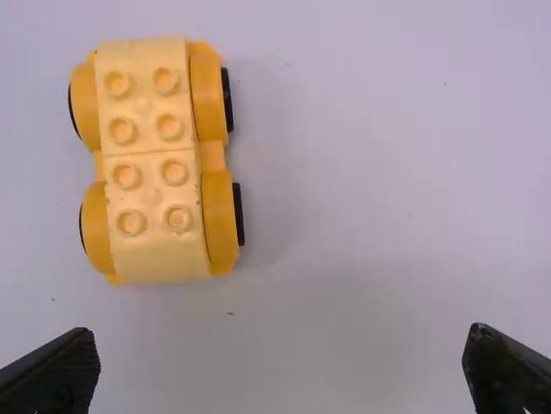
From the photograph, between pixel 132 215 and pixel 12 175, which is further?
pixel 12 175

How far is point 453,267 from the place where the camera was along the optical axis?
0.18 meters

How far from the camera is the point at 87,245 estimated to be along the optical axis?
134 millimetres

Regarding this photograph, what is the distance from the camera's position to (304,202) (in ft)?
0.58

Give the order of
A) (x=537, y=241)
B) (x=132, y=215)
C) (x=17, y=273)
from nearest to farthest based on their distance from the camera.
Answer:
(x=132, y=215)
(x=17, y=273)
(x=537, y=241)

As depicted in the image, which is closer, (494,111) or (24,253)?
(24,253)

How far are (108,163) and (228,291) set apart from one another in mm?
76

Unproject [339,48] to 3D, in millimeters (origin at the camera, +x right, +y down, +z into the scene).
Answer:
(30, -75, 180)

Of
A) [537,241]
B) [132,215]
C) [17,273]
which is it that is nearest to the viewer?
[132,215]

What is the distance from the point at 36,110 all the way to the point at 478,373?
0.623 feet

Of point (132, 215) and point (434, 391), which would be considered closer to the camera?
point (132, 215)

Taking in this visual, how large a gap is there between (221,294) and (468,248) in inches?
4.67

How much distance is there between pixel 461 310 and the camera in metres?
0.18

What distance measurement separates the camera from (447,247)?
18.1 centimetres

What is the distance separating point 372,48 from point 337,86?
0.083 ft

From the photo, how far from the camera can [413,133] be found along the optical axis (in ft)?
0.60

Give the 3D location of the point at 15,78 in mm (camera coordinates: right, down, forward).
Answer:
(-114, -56, 167)

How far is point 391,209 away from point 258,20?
107 mm

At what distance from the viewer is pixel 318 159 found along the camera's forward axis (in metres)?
0.18

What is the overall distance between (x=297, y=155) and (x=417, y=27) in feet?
0.28

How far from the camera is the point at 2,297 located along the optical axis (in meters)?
0.16

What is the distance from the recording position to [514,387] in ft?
0.25

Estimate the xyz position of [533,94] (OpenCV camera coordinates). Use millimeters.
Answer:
(129, -56, 188)
